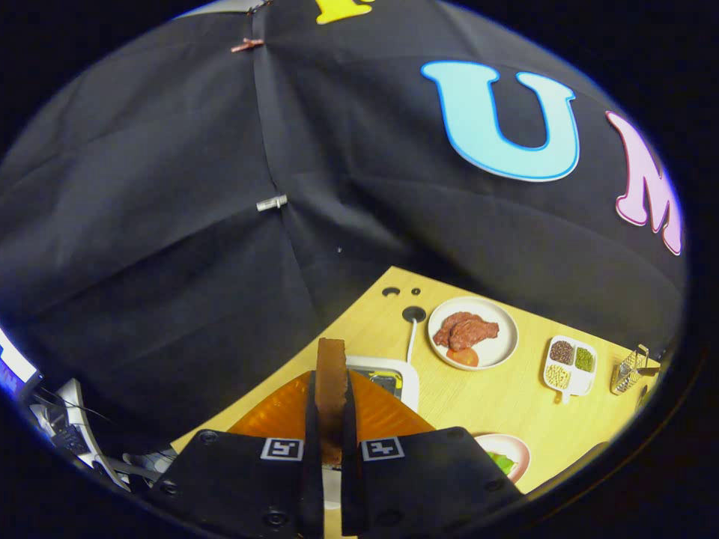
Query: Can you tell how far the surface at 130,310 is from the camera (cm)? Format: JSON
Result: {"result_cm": 42.4}
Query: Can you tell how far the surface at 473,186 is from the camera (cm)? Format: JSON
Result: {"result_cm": 47.4}
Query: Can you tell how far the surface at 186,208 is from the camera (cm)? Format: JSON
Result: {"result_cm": 50.7}
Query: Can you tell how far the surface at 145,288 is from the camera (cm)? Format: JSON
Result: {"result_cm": 45.5}
